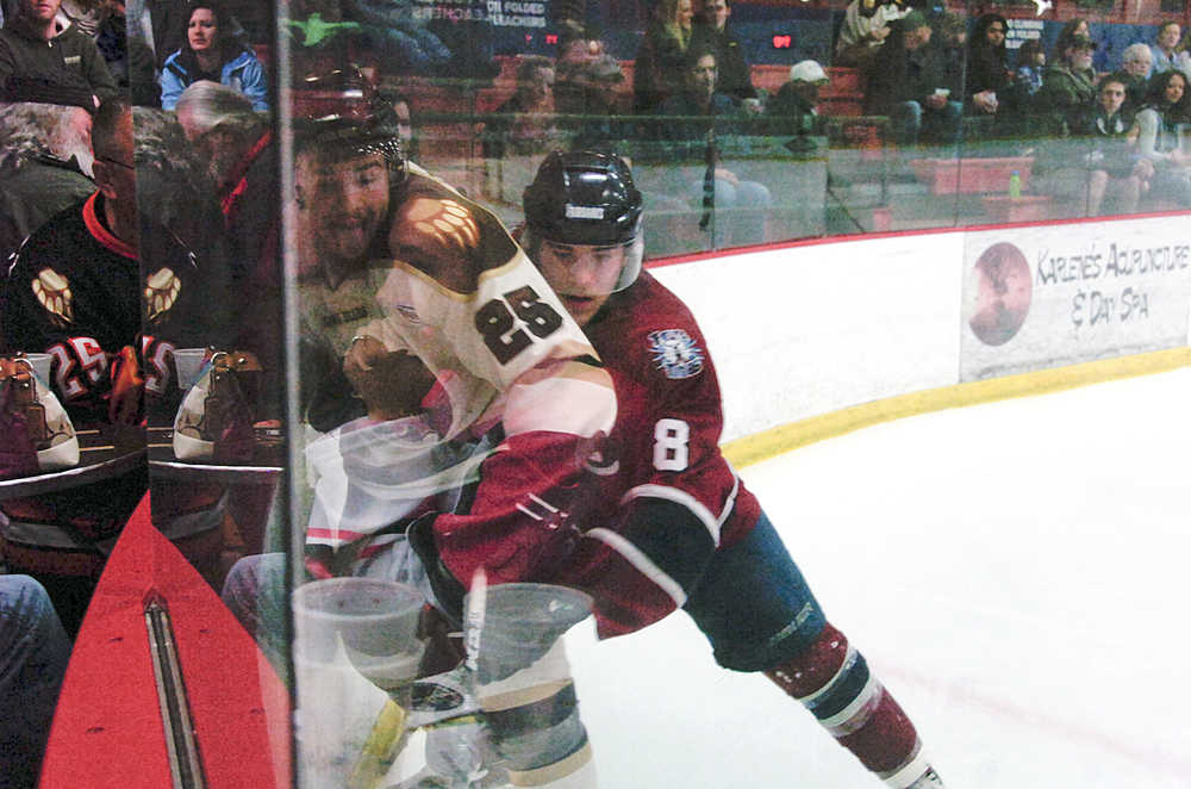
(1) what is distance of the maroon hockey jersey to the camera
Use feet.
Solution: 10.0 feet
(2) Of pixel (1171, 443) and pixel (353, 414), which one is farther from the camera?
Solution: Pixel (1171, 443)
(3) distance camera the black hockey helmet at (586, 206)
Use feet.
Solution: 10.2 feet
(4) When you look at this photo, can you tell me which of the two, pixel (904, 193) or pixel (311, 25), is positioned farther away from the camera that took it?
Solution: Pixel (904, 193)
(5) Say how far the black hockey helmet at (586, 206) is from the maroon hockey jersey at (655, 466). Use feet.
Solution: 1.6 feet
(6) Estimate how far pixel (353, 414) lies from pixel (1171, 443) in the physical scene. Use feet.
Solution: 6.5 feet
